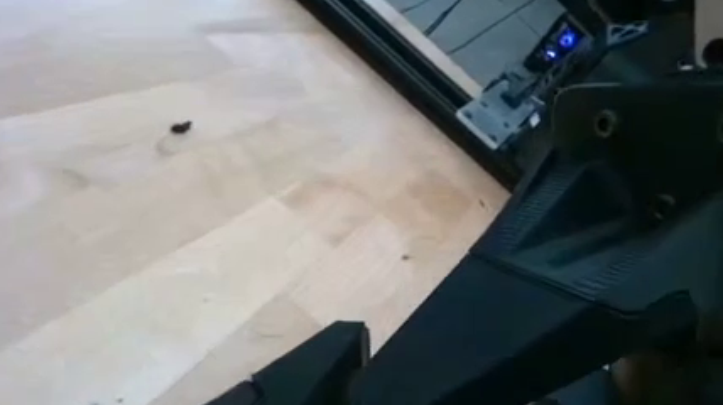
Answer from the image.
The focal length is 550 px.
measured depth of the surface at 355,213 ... 35 cm
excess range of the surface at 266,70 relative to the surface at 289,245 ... 11 cm
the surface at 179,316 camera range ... 24 cm
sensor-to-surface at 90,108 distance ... 30 cm
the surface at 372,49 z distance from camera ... 51 cm
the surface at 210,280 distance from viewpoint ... 26 cm
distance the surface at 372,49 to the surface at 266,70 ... 14 cm
